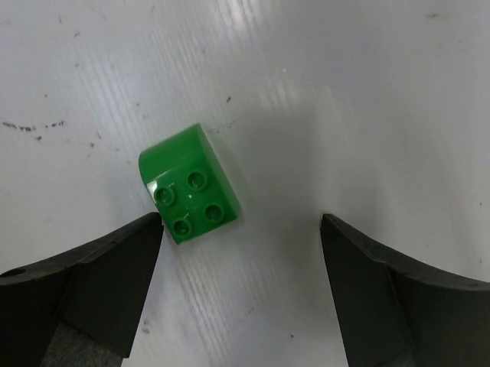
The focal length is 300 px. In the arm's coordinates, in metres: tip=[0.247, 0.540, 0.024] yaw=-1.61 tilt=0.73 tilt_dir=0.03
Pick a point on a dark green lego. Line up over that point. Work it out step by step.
Dark green lego: at (189, 189)
Spot straight below the gripper: (240, 218)
Offset right in the image ≈ -0.020 m
Offset up in the image ≈ 0.018 m
Image right, in the arm's axes = (cos(yaw), sin(yaw)) = (cos(-1.61), sin(-1.61)) = (-0.039, -0.999)
Image up, in the arm's axes = (-sin(yaw), cos(yaw)) = (0.999, -0.039)
Move = offset right × image right + offset up × image up = -0.020 × (-0.039, -0.999) + 0.018 × (0.999, -0.039) = (0.019, 0.019) m
Target = tip + move = (0.247, 0.540) + (0.019, 0.019) = (0.266, 0.559) m
Length of the move = √(0.019² + 0.019²) = 0.027 m
Lined up already (within 0.02 m)? 0.027 ≥ 0.02, so no
